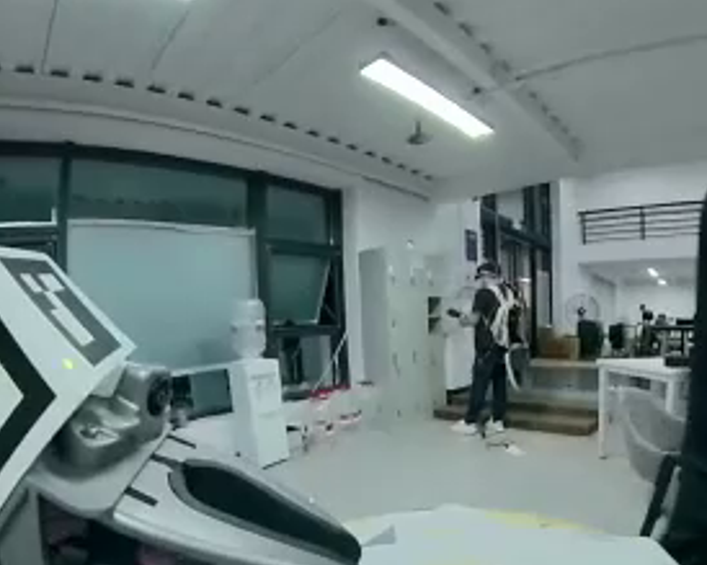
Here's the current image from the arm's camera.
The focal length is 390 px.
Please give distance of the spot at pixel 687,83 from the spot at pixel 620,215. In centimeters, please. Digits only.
244.5
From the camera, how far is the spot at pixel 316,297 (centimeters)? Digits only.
448.8
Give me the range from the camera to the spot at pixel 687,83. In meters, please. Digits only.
2.249
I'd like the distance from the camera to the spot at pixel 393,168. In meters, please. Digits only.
4.521
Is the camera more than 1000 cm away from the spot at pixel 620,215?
nope
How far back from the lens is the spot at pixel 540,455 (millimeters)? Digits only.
2463
